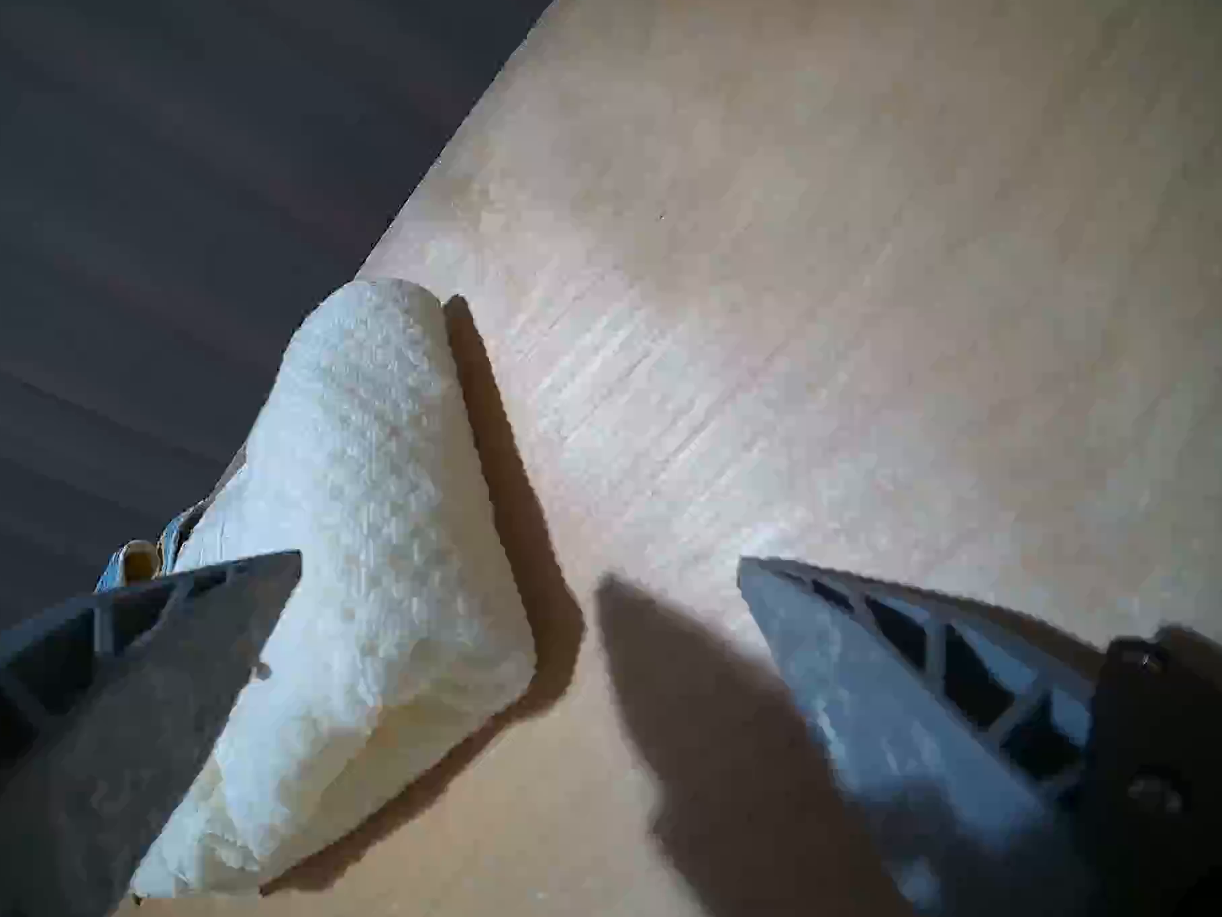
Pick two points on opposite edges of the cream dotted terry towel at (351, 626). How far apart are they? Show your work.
Actual span ≈ 19.1 cm
Endpoints: (324, 846), (396, 280)
Span in the image = √((396 − 324)² + (846 − 280)²) = 571 px
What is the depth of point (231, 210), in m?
0.885
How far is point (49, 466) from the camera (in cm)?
104.2
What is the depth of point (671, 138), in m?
0.208
